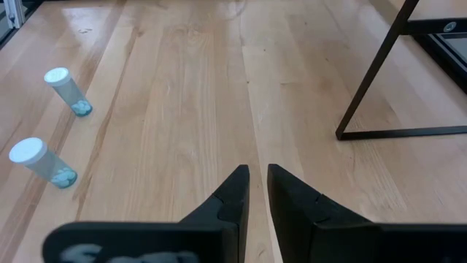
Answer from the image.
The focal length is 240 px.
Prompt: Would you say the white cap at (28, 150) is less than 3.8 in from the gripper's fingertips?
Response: No.

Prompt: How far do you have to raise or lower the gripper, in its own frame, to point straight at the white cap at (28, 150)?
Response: 1.3 in down.

